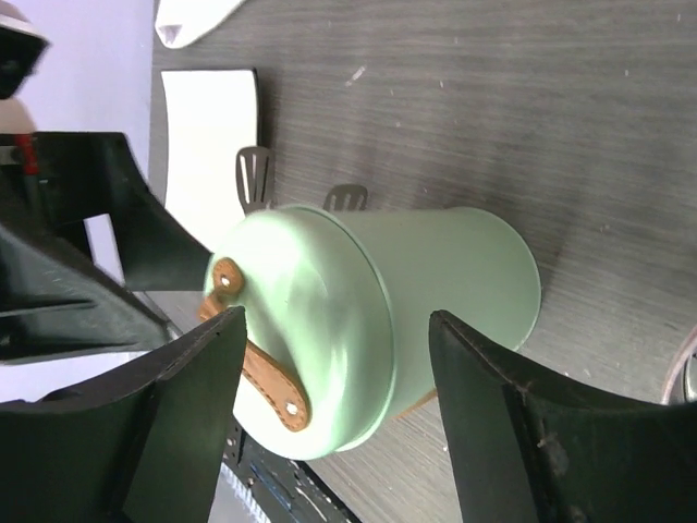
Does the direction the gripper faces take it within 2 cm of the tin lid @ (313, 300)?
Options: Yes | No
Yes
